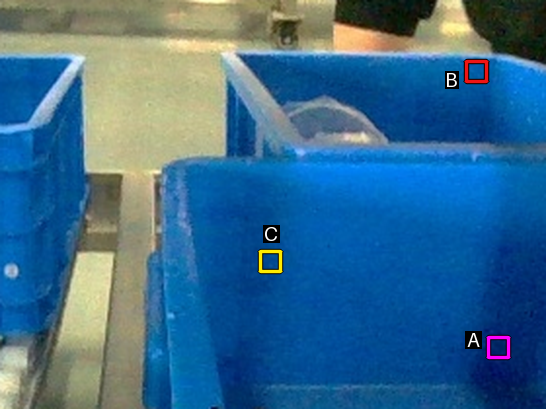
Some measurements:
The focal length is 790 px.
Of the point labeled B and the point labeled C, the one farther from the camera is the point labeled B.
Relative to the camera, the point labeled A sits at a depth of fifty-five centimetres.
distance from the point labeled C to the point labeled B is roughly fifty-eight centimetres
